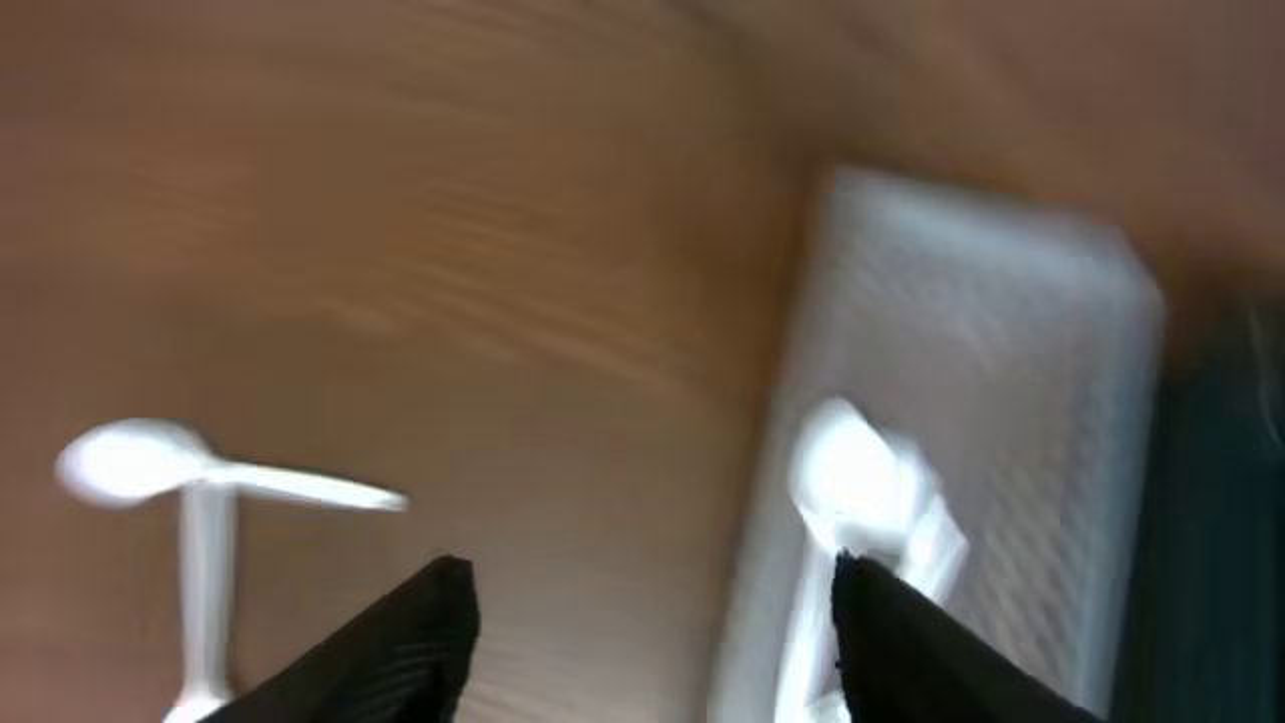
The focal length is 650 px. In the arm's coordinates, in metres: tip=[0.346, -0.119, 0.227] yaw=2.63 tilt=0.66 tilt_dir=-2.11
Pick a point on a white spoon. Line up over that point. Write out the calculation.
White spoon: at (141, 458)
Where the gripper would land: (635, 525)
Gap right in the picture: about -0.256 m
Gap up in the picture: about 0.031 m
Picture right, in the arm's axes = (cos(yaw), sin(yaw)) = (cos(2.63), sin(2.63)) = (-0.872, 0.490)
Picture up, in the arm's axes = (-sin(yaw), cos(yaw)) = (-0.490, -0.872)
Move = gap right * picture right + gap up * picture up = -0.256 * (-0.872, 0.490) + 0.031 * (-0.490, -0.872) = (0.208, -0.152) m
Target = tip + move = (0.346, -0.119) + (0.208, -0.152) = (0.554, -0.271) m
Length of the move = sqrt(0.208^2 + (-0.152)^2) = 0.258 m
Lined up already (within 0.02 m)? 0.258 >= 0.02, so no
